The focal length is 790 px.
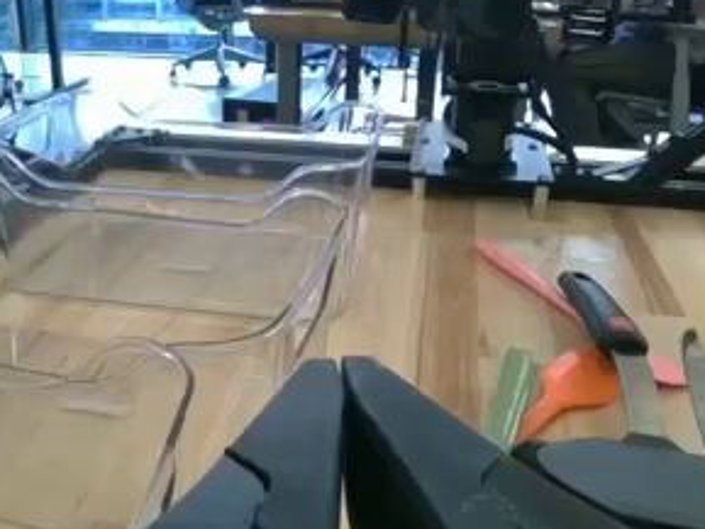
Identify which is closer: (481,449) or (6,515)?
(481,449)

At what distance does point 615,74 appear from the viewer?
242.9 centimetres

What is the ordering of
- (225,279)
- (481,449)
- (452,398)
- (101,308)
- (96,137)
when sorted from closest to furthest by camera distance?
(481,449) < (452,398) < (101,308) < (225,279) < (96,137)

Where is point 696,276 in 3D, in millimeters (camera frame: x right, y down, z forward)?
(241, 9, 588)

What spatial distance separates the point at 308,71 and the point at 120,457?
1.82 meters

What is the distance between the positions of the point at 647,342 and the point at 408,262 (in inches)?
6.78

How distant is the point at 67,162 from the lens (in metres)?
0.70

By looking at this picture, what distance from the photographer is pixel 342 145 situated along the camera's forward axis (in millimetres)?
771

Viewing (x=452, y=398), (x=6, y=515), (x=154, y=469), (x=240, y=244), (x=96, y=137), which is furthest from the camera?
(x=96, y=137)

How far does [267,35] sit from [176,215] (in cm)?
139.3

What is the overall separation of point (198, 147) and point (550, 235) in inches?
13.76

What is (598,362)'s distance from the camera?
0.46 m

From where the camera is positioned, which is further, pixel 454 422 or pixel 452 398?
pixel 452 398

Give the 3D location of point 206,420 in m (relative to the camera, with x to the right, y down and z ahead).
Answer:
(-0.075, 0.079, 0.396)

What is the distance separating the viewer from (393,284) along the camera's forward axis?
1.826ft

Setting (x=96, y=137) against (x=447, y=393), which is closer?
(x=447, y=393)

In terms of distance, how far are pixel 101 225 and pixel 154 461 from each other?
0.31 metres

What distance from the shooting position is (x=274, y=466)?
7.2 centimetres

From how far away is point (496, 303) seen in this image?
21.11 inches

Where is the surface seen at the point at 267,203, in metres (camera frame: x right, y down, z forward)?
(-0.077, -0.053, 0.690)

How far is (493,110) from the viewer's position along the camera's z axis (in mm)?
708

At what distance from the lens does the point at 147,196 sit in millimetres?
659

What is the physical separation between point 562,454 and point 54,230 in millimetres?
430
